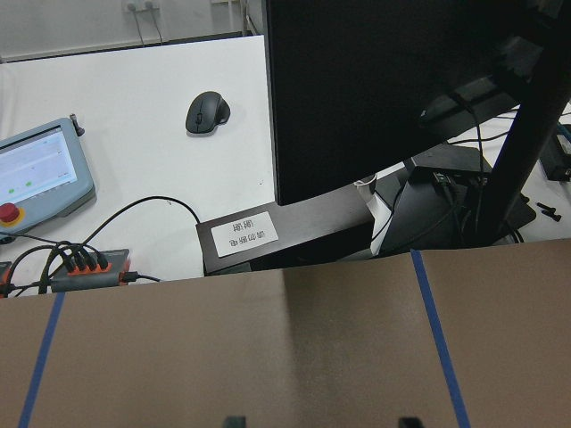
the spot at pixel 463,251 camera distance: 45.9 centimeters
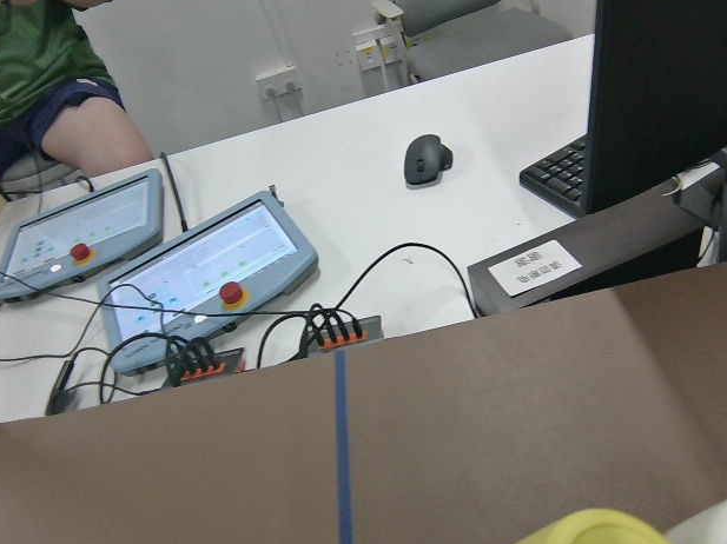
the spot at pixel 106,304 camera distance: 77.1 centimeters
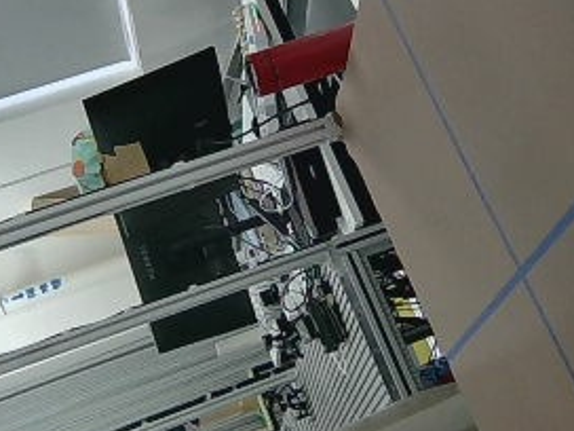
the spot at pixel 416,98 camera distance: 112.3 centimeters
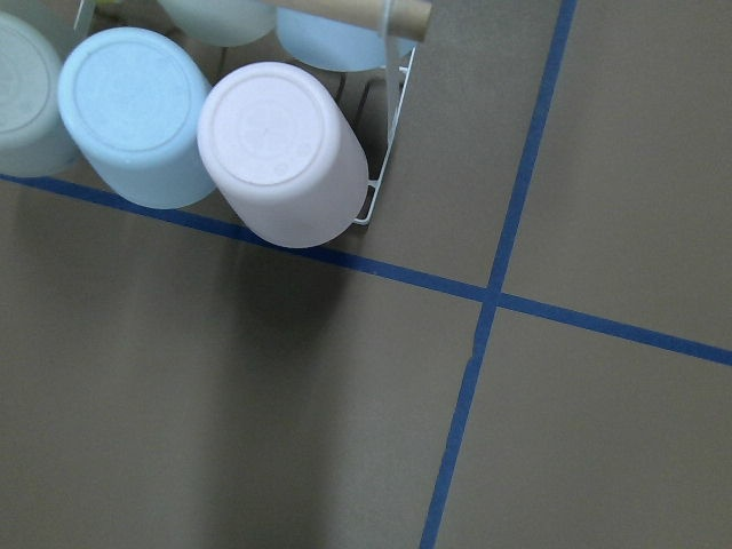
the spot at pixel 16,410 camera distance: 37.2 centimeters
